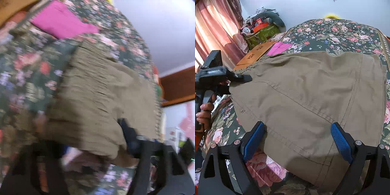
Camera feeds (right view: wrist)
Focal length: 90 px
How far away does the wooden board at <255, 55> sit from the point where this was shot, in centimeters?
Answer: 70.1 cm
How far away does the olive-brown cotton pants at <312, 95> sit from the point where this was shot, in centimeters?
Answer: 14.2 cm
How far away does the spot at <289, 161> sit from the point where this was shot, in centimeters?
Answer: 8.4 cm
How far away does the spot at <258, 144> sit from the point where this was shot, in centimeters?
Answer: 8.7 cm
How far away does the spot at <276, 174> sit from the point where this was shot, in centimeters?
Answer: 7.1 cm
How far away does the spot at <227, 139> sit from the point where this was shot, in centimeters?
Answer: 10.7 cm
